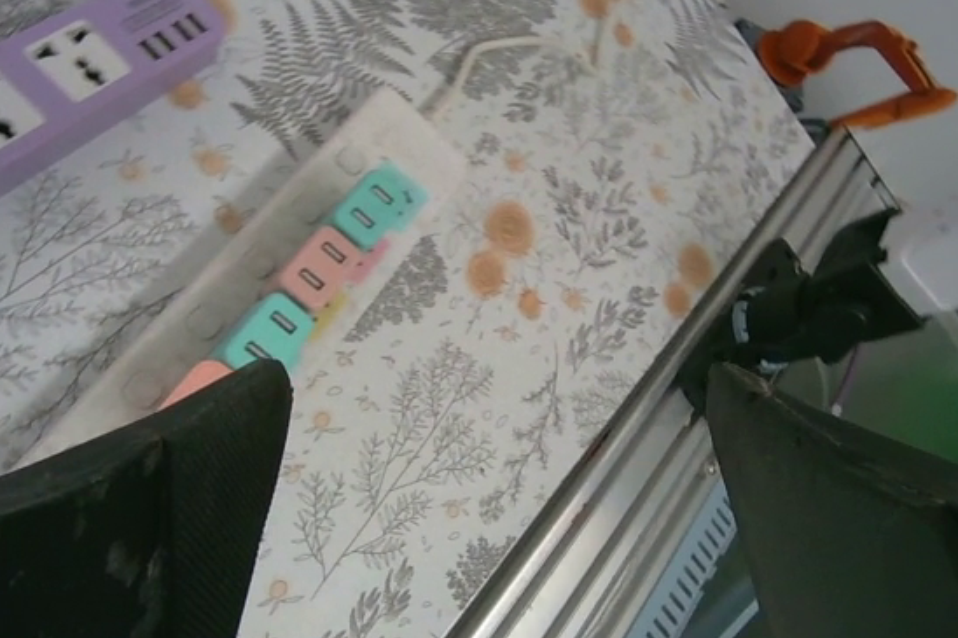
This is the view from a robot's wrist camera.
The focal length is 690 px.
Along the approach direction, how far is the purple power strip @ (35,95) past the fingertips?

19.4 centimeters

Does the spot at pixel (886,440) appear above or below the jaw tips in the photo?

below

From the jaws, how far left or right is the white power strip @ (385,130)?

left: 6.8 centimeters

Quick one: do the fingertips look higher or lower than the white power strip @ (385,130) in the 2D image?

lower

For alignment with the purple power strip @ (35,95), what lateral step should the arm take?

left: 22.0 centimeters

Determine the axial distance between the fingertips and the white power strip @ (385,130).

25.8 centimeters

